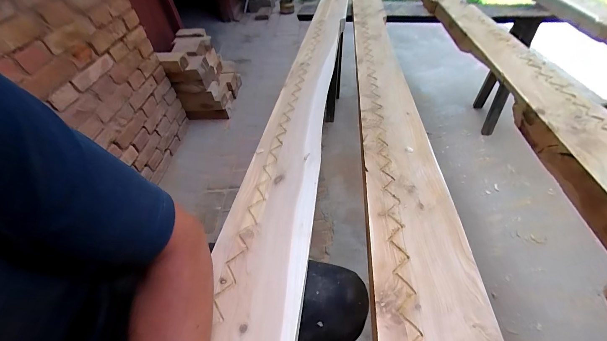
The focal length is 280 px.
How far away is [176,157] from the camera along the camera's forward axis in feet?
4.77

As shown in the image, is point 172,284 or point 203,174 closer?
point 172,284

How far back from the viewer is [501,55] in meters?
0.81

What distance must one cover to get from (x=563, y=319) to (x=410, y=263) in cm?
84.7

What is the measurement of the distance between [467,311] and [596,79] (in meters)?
1.99

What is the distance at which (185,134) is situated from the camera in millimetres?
1591

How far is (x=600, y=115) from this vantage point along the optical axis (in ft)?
1.73

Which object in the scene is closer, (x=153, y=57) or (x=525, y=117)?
(x=525, y=117)

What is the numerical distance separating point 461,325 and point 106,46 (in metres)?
1.38

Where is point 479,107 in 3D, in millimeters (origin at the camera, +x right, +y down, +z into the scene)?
(1018, -365, 1592)

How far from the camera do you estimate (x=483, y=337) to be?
0.29m

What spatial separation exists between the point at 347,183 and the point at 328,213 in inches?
7.38

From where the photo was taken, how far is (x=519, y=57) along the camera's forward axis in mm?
749

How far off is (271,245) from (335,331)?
15.2cm

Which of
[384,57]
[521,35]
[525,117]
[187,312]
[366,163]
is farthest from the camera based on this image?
[521,35]

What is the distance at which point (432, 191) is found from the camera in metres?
0.44

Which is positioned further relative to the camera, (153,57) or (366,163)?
(153,57)

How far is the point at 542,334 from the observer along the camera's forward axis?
2.603ft

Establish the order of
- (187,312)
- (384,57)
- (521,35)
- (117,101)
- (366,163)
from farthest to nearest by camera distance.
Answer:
1. (521,35)
2. (117,101)
3. (384,57)
4. (366,163)
5. (187,312)

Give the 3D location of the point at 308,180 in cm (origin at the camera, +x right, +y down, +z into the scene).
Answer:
(0.8, 1.7, 46.5)

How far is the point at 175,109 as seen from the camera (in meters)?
1.50

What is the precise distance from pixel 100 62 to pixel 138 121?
0.27 metres

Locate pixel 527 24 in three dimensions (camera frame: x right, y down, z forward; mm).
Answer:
(1002, -655, 1231)
